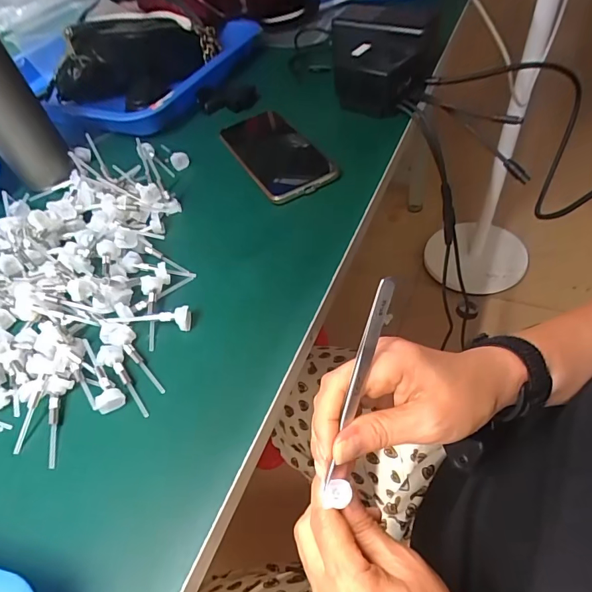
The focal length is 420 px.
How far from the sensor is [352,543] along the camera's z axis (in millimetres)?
222

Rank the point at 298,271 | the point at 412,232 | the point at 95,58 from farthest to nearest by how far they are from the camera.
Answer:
the point at 412,232 → the point at 95,58 → the point at 298,271

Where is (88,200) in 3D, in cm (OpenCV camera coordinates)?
(-20.4, -9.0, 43.3)

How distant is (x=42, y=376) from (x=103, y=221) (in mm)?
156

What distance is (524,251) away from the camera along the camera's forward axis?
4.078 ft

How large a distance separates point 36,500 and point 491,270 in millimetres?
1193

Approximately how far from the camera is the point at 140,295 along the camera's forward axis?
36.9 cm

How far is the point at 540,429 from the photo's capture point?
31.3cm

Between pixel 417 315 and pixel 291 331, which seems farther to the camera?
pixel 417 315

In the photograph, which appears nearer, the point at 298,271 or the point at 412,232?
the point at 298,271

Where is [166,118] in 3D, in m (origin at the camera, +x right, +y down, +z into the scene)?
(-0.152, -0.205, 0.528)

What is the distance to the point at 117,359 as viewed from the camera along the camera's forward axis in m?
0.321

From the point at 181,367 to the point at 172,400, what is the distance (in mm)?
28

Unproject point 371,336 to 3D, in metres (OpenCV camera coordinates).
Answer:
(0.042, 0.024, 0.226)

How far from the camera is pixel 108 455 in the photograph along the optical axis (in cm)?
27.8

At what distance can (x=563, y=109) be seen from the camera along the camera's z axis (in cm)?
123.5

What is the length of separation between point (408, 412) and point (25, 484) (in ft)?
0.833

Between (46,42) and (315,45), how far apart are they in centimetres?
40.0

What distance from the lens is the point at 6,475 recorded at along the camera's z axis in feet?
0.905

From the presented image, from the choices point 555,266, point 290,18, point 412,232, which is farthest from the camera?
point 412,232

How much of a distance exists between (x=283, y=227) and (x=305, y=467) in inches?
13.73

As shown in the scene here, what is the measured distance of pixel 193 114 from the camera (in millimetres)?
550

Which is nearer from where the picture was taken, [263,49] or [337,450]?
[337,450]
